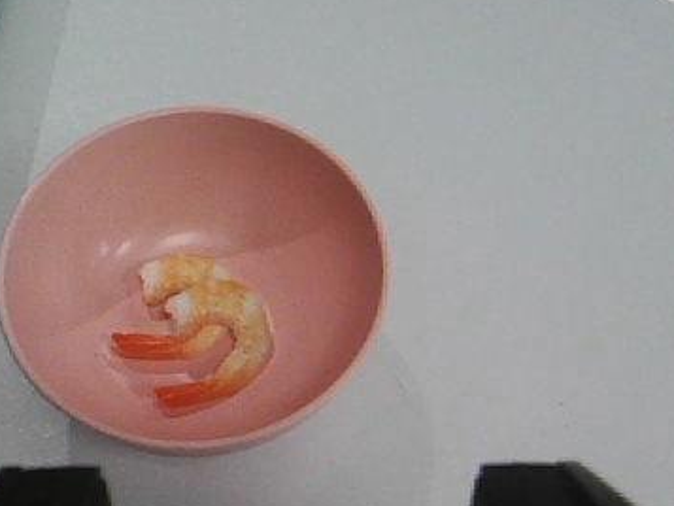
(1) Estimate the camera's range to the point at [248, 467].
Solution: approx. 35 centimetres
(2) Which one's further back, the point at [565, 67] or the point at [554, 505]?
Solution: the point at [565, 67]
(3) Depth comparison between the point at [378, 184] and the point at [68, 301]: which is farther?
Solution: the point at [378, 184]
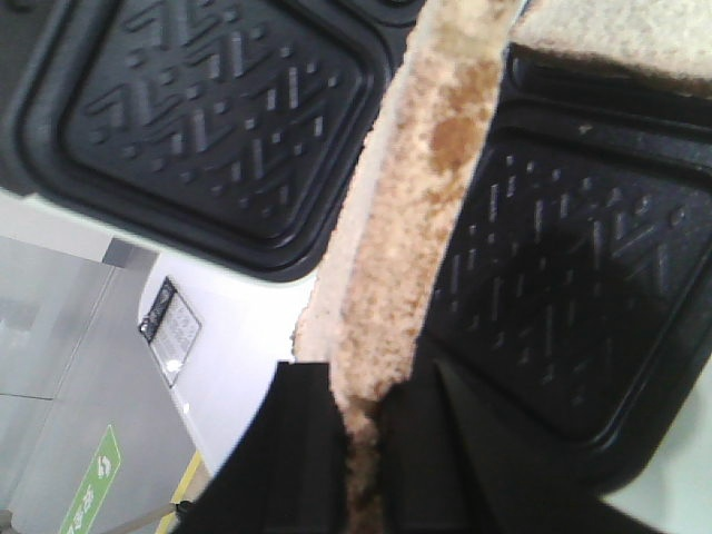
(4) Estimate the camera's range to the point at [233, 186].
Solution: approx. 25 centimetres
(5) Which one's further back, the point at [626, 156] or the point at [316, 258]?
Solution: the point at [316, 258]
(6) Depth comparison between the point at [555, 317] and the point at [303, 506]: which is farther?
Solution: the point at [555, 317]
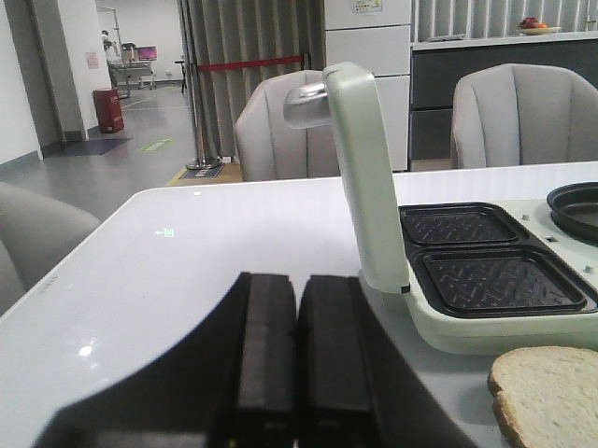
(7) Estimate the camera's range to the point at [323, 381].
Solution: approx. 8 centimetres
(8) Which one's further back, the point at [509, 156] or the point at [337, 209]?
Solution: the point at [509, 156]
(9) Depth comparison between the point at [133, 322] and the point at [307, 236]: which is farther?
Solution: the point at [307, 236]
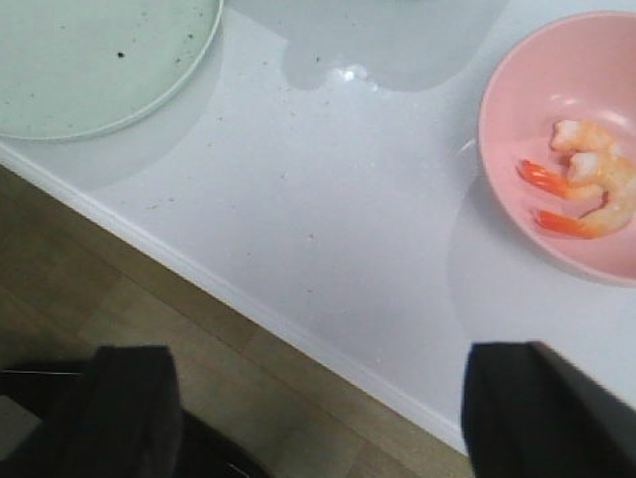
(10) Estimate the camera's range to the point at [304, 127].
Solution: approx. 36 centimetres
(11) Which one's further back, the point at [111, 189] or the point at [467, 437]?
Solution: the point at [111, 189]
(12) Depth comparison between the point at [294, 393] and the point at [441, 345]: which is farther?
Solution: the point at [294, 393]
